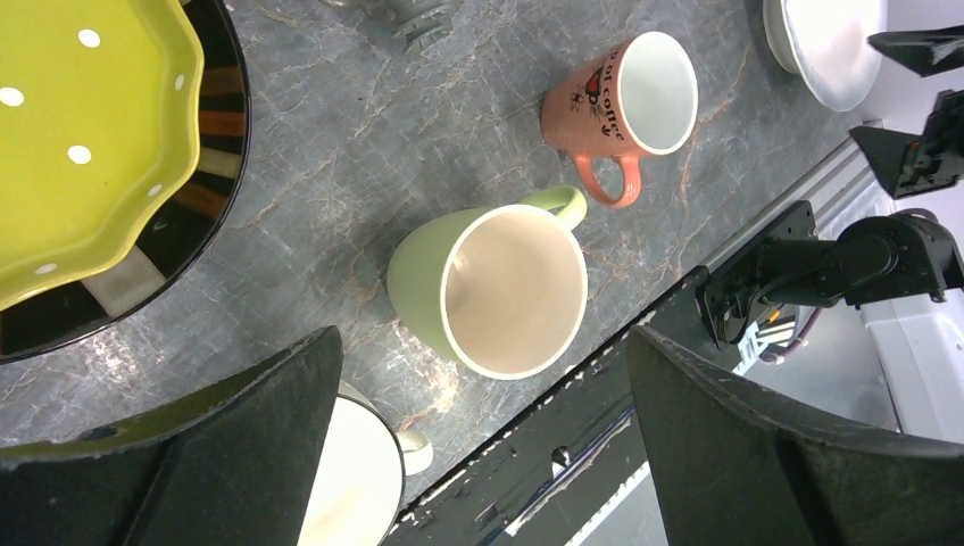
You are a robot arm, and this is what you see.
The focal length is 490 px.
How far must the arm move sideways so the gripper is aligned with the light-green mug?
right by 0.1 centimetres

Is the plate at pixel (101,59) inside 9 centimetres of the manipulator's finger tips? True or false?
false

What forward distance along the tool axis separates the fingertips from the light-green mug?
11.6 centimetres

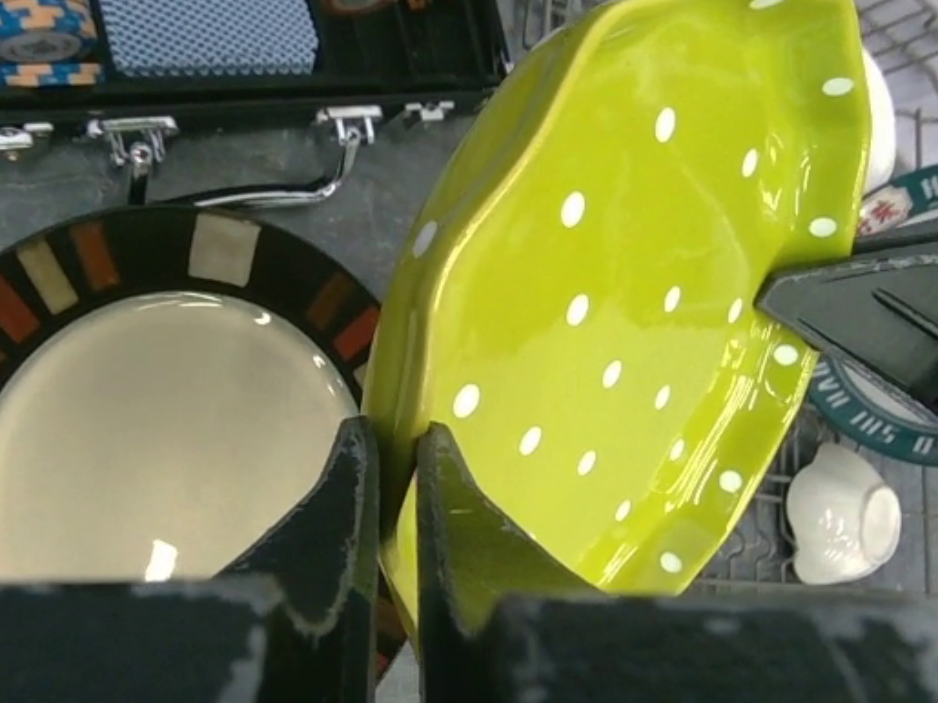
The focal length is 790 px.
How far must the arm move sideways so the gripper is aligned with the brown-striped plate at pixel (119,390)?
left by 10.9 centimetres

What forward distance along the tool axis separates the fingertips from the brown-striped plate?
9.6 centimetres

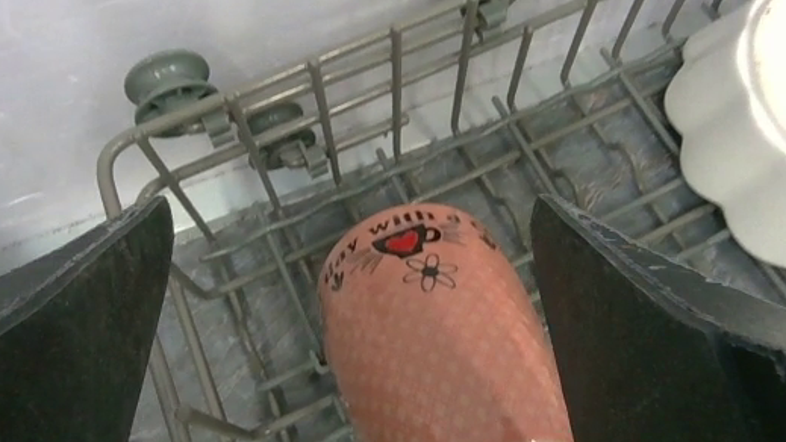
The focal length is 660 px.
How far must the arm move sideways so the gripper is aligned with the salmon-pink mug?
right by 2.3 centimetres

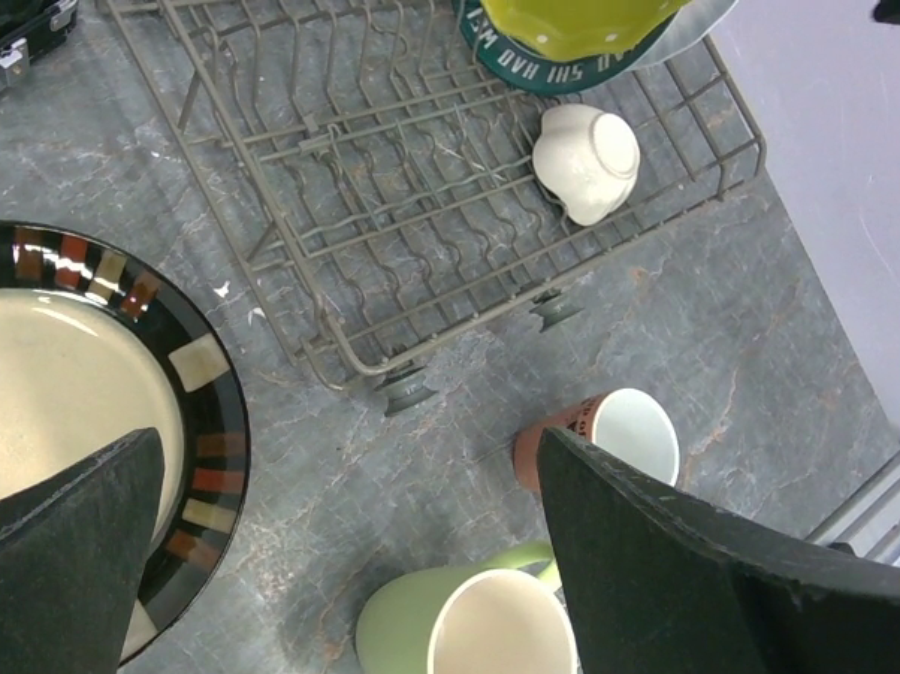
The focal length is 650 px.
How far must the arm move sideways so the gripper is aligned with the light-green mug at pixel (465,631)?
right by 6.3 centimetres

